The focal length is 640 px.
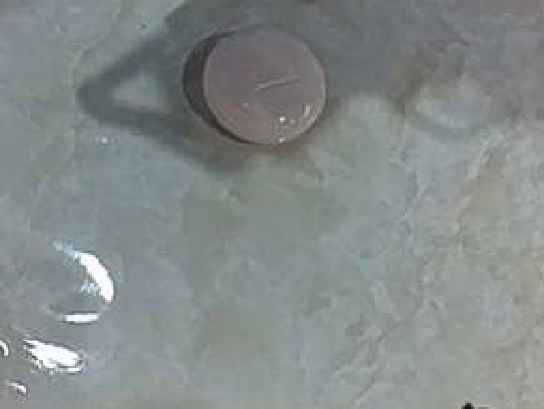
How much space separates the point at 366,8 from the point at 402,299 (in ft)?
0.45

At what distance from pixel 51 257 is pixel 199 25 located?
0.387ft

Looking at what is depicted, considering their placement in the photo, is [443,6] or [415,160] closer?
[415,160]

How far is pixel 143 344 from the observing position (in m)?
0.22

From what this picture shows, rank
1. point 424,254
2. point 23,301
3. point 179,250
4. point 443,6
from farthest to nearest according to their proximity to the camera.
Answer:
point 443,6 → point 424,254 → point 179,250 → point 23,301

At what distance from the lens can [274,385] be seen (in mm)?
231

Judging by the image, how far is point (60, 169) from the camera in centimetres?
23.4

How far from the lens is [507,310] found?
263 millimetres

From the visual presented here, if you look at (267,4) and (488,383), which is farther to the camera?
(267,4)

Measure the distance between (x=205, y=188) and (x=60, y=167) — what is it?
56 mm

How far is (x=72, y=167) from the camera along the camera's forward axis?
0.772 ft

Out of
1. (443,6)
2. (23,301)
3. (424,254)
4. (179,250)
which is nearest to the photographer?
(23,301)

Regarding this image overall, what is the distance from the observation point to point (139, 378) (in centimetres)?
22.0

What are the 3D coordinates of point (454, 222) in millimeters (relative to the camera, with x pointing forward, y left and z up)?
(269, -79, -9)

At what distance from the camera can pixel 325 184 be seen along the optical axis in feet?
0.85

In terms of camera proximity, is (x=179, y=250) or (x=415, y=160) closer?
(x=179, y=250)

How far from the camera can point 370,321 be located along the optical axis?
247 millimetres

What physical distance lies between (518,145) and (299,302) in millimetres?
134

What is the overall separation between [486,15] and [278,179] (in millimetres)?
151

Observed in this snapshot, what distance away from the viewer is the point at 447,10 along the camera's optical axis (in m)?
0.30

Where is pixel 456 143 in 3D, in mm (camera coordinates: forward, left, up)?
(282, -84, 26)

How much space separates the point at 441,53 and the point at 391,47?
1.07 inches

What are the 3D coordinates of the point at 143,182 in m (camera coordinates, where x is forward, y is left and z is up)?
(0.241, 0.049, 0.008)
